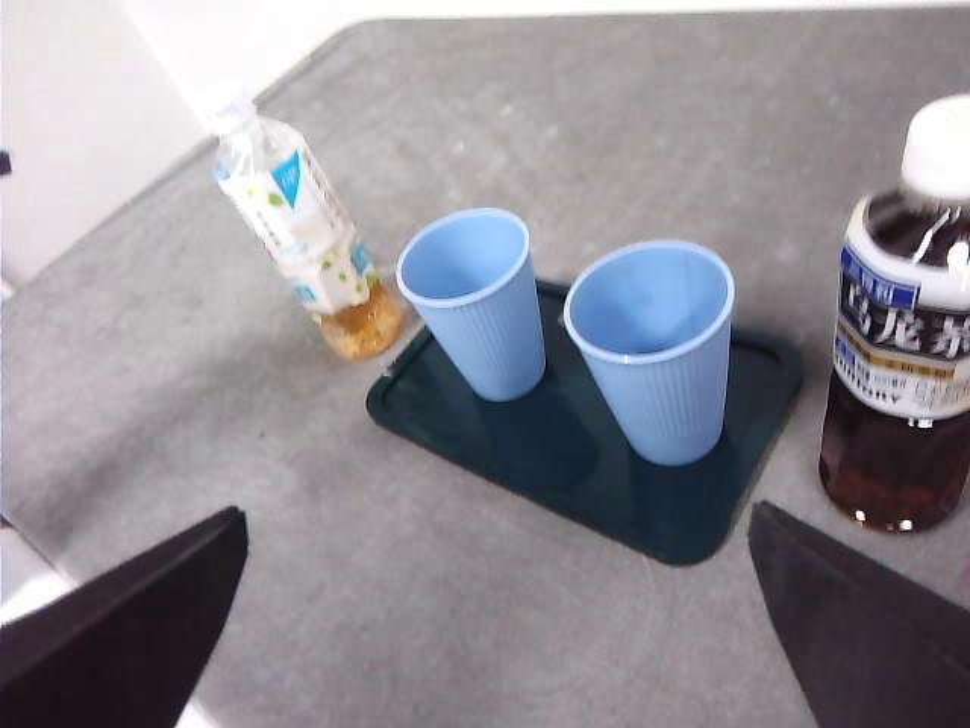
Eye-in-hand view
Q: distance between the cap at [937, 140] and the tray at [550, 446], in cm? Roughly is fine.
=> 27 cm
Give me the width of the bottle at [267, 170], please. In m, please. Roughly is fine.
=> 0.06 m
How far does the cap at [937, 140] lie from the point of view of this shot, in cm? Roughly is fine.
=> 21 cm
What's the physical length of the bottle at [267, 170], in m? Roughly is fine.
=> 0.21 m
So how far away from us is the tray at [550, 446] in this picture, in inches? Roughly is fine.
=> 17 in
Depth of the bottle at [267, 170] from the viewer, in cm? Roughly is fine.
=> 42 cm
